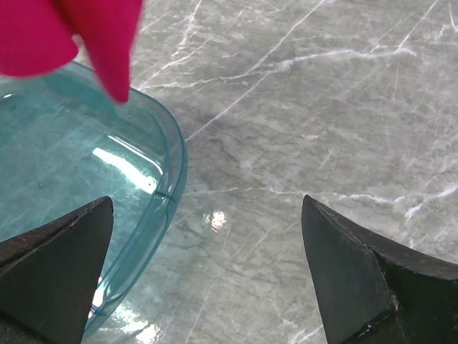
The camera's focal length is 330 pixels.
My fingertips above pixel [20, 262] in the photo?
Yes.
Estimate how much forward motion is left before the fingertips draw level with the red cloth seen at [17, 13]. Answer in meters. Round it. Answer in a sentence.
Only counting the approach direction, the red cloth seen at [17, 13] is forward of the fingertip plane by 0.09 m.
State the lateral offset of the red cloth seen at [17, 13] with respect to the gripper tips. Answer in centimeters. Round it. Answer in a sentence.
Taken left-right from the claw, the red cloth seen at [17, 13] is located 10 cm to the left.
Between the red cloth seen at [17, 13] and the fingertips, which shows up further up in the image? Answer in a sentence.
In the image, the red cloth seen at [17, 13] appears further up.
